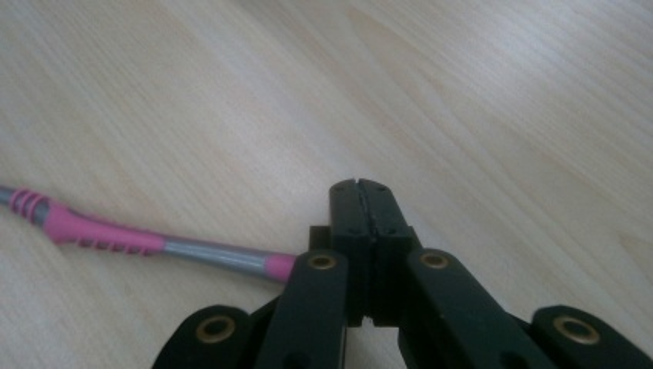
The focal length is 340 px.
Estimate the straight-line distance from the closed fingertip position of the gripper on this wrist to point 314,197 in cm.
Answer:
1.8

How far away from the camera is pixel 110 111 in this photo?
0.132m

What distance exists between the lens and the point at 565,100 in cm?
15.1

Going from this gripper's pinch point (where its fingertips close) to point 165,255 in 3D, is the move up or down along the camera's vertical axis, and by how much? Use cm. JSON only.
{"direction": "down", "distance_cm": 1.8}

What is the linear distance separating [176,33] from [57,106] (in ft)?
0.186

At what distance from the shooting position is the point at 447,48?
15.7cm

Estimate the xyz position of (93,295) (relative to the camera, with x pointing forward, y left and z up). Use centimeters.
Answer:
(10.8, 7.5, -3.6)

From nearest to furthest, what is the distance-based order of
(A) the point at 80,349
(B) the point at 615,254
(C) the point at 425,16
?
1. (A) the point at 80,349
2. (B) the point at 615,254
3. (C) the point at 425,16

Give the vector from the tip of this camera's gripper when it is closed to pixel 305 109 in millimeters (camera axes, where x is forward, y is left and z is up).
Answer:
(27, 17, 37)

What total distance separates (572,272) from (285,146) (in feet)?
0.383

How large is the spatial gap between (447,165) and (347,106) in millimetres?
48

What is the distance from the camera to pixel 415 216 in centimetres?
12.6

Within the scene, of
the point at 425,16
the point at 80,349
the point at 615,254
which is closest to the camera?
the point at 80,349

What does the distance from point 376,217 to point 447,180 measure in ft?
0.201

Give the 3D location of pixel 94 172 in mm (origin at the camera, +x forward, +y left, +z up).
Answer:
(122, 85, 4)

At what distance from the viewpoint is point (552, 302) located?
11.7 cm

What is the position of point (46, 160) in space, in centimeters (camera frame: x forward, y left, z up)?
(12.3, 10.3, 0.9)

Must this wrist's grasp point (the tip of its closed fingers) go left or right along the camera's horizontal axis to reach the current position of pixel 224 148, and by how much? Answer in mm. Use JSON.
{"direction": "left", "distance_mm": 48}

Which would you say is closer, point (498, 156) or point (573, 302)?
point (573, 302)

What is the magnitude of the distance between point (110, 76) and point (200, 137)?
0.049 metres

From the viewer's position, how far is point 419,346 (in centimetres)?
6.6

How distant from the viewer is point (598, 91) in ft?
0.508

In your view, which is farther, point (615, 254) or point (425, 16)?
point (425, 16)

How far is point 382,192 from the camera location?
0.311 ft

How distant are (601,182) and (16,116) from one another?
23.5 cm

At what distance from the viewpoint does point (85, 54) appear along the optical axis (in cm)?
14.1
